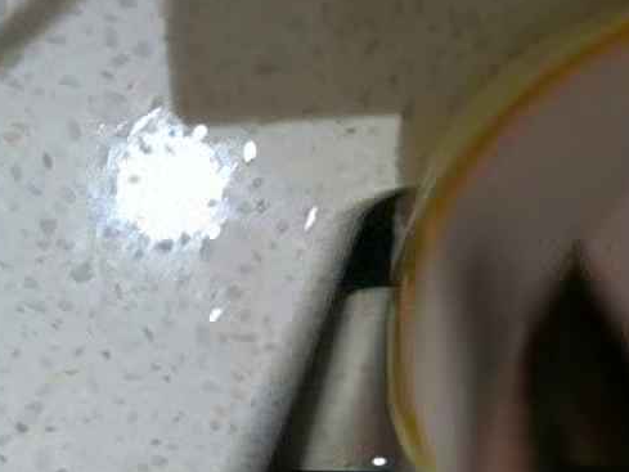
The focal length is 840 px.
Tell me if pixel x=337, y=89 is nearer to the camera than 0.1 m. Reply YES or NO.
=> NO
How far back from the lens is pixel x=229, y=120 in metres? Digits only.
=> 0.174
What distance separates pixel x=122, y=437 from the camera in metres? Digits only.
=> 0.204
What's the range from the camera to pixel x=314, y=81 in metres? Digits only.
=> 0.172
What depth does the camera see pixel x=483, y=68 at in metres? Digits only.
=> 0.172
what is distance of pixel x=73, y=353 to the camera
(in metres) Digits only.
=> 0.194
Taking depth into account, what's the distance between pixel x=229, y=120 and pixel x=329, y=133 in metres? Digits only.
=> 0.021
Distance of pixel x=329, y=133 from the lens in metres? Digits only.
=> 0.176
